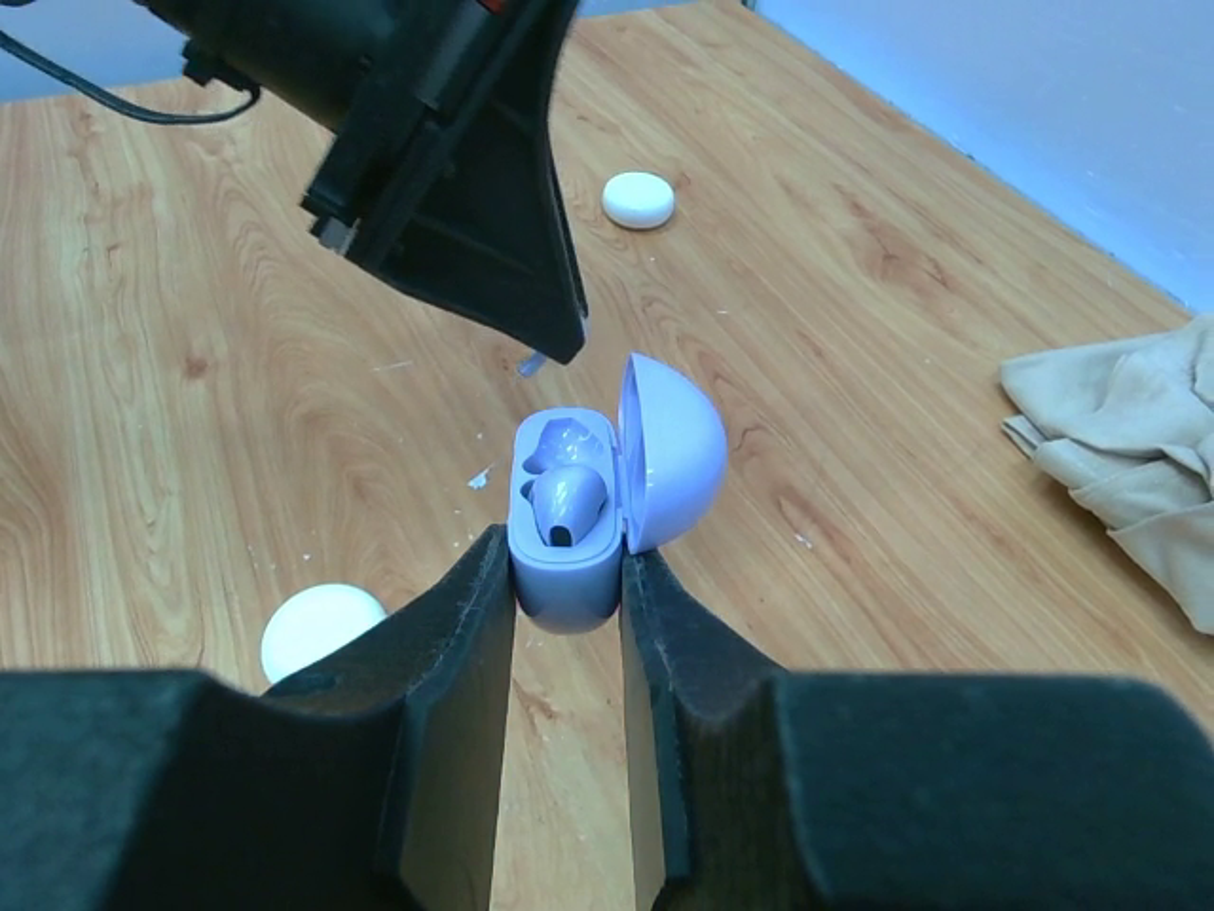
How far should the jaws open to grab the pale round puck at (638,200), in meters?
0.049 metres
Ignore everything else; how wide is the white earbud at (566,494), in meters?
0.014 metres
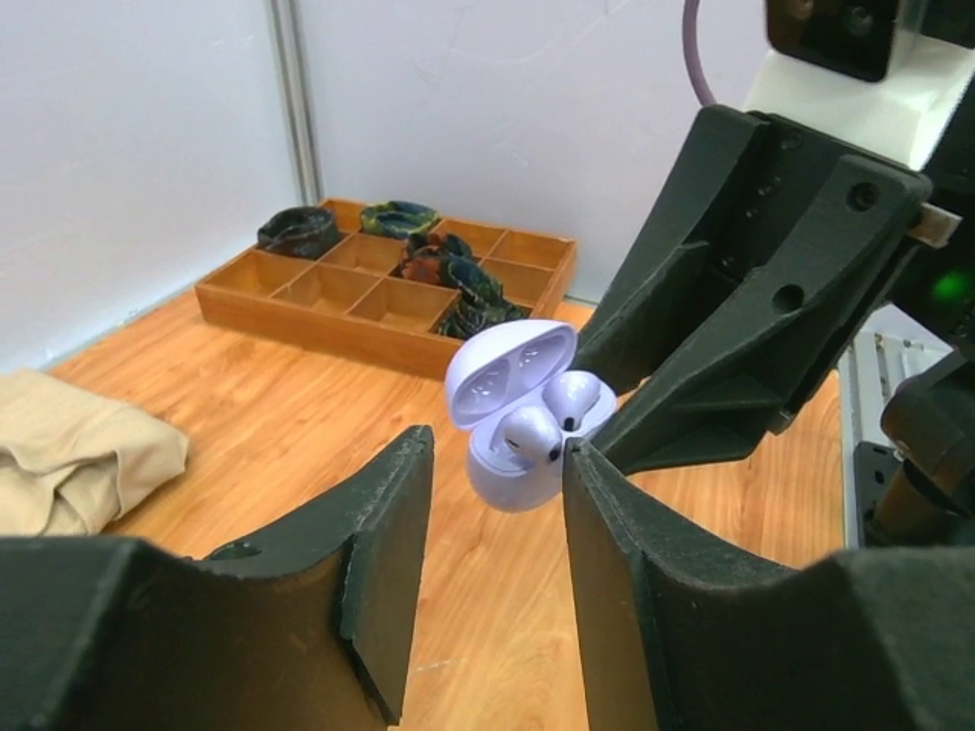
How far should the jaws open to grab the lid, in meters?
0.021 metres
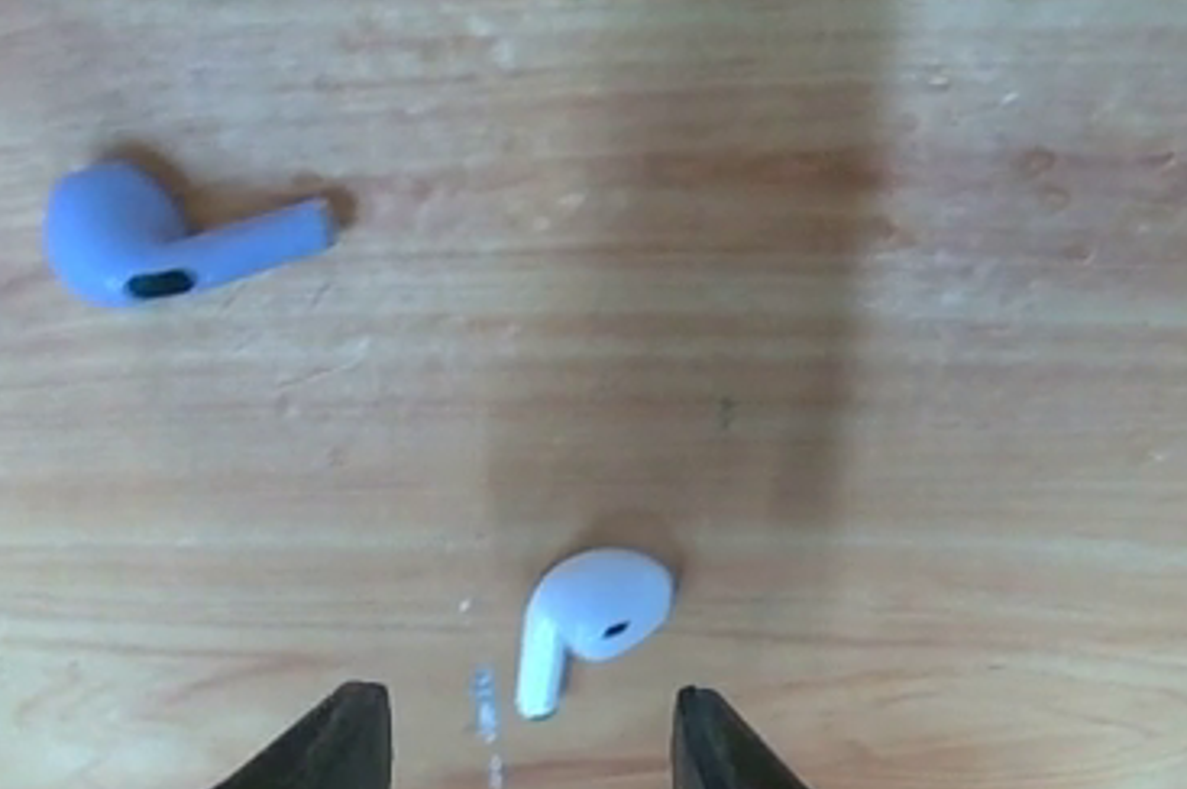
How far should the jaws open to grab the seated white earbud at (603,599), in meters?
0.014 metres
